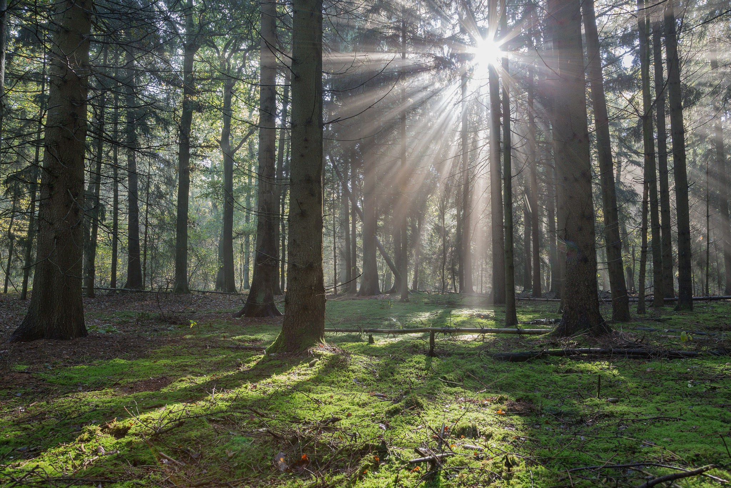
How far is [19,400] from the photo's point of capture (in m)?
3.30

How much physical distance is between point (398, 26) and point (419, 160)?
673 cm

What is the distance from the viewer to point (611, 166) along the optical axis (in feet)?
27.5

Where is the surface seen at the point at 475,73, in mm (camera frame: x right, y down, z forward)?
(3669, -5661, 11930)

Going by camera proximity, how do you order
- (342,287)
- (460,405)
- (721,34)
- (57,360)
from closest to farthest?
(460,405) < (57,360) < (721,34) < (342,287)

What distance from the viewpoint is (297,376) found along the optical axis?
3.95 metres

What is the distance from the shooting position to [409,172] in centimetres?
1888

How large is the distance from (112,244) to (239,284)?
36.4 meters

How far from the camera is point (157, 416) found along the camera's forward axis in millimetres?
2867

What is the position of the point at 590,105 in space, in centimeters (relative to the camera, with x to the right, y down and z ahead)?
(684, -420, 1090)

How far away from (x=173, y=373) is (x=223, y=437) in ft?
7.00

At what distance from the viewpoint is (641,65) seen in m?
9.94

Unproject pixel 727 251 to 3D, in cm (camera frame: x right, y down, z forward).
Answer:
(1890, 41, 1867)

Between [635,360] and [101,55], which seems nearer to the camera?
[635,360]

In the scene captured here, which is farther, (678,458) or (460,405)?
(460,405)

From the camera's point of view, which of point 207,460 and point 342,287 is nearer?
point 207,460

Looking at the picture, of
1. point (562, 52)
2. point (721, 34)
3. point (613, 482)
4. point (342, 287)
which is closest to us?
point (613, 482)

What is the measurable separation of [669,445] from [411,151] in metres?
19.5

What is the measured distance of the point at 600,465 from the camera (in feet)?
7.06

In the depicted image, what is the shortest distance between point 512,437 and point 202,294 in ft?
55.6

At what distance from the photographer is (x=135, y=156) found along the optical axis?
14602 mm

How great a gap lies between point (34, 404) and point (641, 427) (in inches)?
198

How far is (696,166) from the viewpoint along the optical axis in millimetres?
24312
